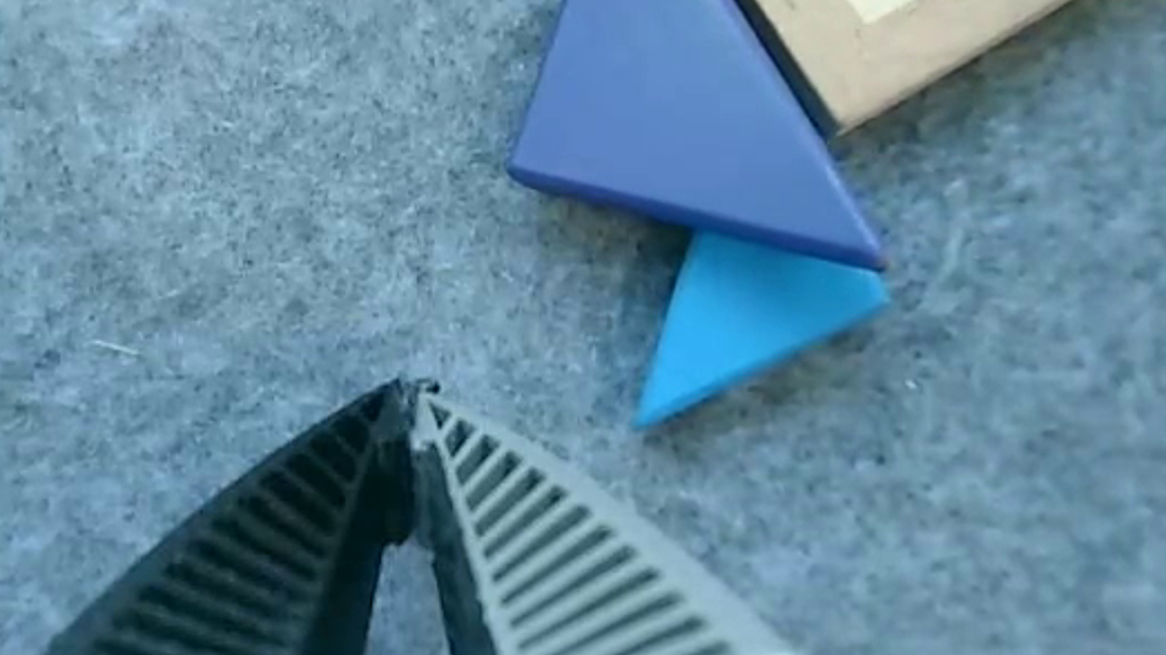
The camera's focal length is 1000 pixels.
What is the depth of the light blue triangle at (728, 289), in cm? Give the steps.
Real span ~ 1.8 cm
Edges: (699, 232), (766, 365)
Apparent span = sqrt((766 - 699)**2 + (365 - 232)**2) = 149 px
Distance = focal length * real span / apparent span = 1000 * 1.8 / 149 = 12.1 cm
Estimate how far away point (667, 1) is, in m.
0.123
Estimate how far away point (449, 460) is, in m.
0.111
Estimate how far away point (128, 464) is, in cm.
14.2
